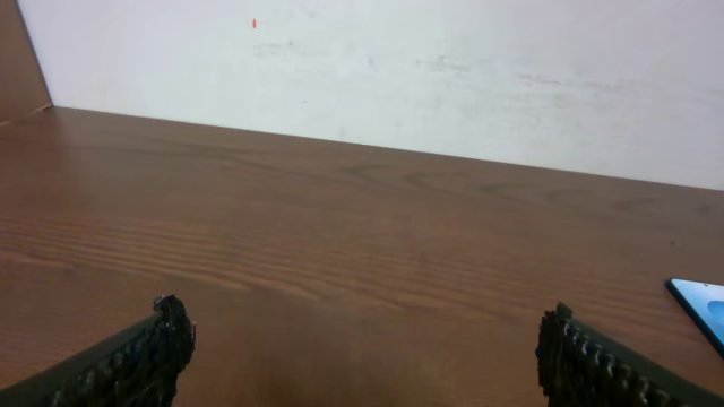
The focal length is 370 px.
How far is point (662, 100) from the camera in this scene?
56.0 centimetres

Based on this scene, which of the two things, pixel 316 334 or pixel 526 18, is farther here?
pixel 526 18

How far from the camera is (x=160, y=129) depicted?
0.579m

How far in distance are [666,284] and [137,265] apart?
1.739ft

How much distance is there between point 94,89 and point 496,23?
63.7 centimetres

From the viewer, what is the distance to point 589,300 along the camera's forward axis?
0.358 meters

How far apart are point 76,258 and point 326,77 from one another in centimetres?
39.8

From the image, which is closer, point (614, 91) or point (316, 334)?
point (316, 334)

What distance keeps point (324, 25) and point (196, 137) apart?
0.850 feet

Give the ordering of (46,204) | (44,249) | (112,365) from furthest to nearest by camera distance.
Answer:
1. (46,204)
2. (44,249)
3. (112,365)

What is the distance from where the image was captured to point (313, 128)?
1.999 ft

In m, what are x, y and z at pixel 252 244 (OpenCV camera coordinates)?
(-0.113, 0.041, 0.369)

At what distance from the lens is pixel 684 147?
23.41 inches

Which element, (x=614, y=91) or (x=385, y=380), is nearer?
(x=385, y=380)

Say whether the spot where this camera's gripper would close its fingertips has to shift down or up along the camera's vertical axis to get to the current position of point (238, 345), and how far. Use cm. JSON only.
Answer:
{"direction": "down", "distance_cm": 7.0}

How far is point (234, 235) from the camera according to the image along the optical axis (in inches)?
14.80

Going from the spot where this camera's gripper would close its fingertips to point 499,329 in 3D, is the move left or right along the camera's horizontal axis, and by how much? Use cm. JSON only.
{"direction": "right", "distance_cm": 11.5}

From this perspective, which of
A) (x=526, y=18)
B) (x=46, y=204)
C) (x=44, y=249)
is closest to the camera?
(x=44, y=249)

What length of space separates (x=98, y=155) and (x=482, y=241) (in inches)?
19.88

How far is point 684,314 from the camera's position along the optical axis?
1.164 feet

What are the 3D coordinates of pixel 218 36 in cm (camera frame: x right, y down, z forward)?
(-21.9, -25.1, 54.7)

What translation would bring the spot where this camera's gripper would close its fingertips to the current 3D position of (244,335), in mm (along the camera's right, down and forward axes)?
(-90, 66, 182)

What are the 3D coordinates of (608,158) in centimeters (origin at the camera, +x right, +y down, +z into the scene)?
(40.7, -7.6, 61.1)

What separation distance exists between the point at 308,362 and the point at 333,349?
0.069 ft

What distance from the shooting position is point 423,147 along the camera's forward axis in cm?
61.6

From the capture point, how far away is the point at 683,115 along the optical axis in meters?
0.570

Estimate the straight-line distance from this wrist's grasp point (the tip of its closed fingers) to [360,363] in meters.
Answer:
0.193
